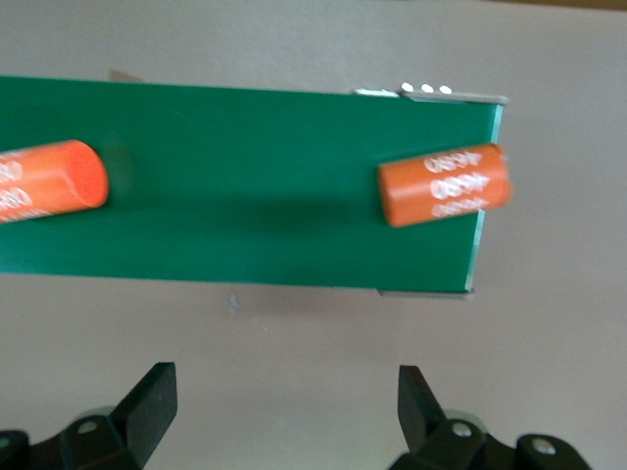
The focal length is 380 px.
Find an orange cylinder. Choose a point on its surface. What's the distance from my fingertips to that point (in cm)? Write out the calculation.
Where the fingertips would meet: pixel (291, 374), depth ≈ 16.4 cm
Orange cylinder: pixel (460, 181), depth ≈ 26.5 cm
Ahead = object depth - fingertip depth = 26.5 - 16.4 = 10.1 cm
Right of the fingertips ≈ 11.2 cm
Down from the fingertips ≈ -9.8 cm
Straight-line distance = √(ahead² + right² + down²) = √(10.1² + 11.2² + (-9.8)²) = 18.0 cm
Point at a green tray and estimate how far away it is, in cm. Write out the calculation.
Pixel: (240, 185)
Edges: (242, 282), (251, 90)
Span in the image = √((251 - 242)² + (282 - 90)²) = 192 px
True span ≈ 14.5 cm
Depth = focal length · true span / span in the image = 380 · 14.5 / 192 = 28.7 cm
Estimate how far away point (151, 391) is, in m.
0.127
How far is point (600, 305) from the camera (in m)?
0.397
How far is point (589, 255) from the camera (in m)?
0.380
